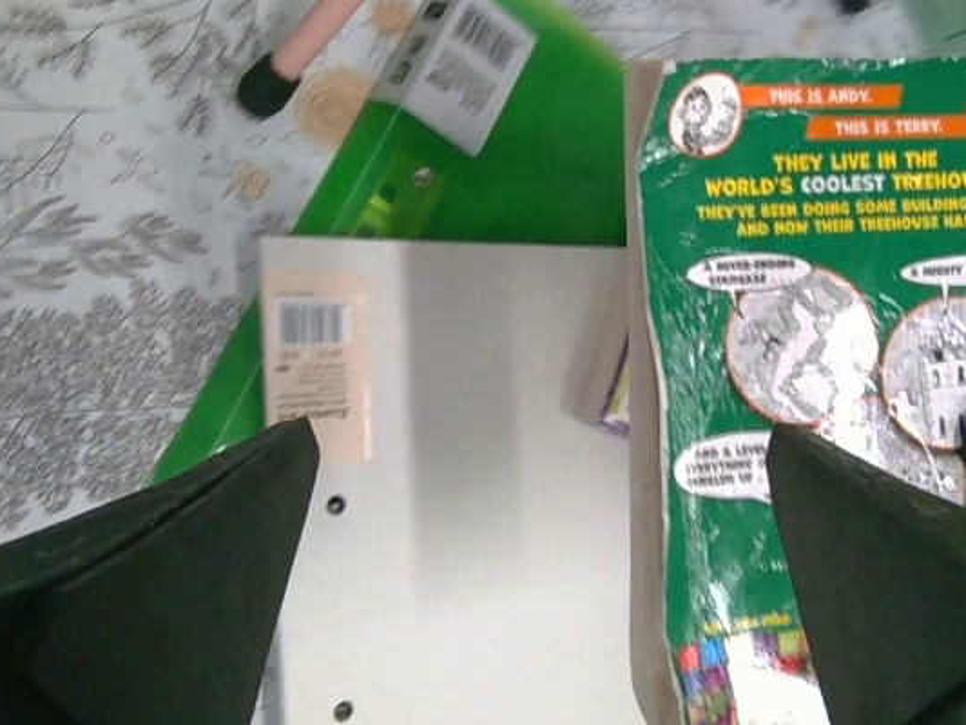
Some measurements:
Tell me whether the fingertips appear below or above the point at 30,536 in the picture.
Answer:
In the picture, the fingertips are above the point at 30,536.
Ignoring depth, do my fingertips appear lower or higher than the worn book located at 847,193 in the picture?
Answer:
The fingertips are lower in the picture.
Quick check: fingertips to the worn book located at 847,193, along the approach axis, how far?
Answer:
Close to 88 millimetres.
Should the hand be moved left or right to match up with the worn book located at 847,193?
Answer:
right
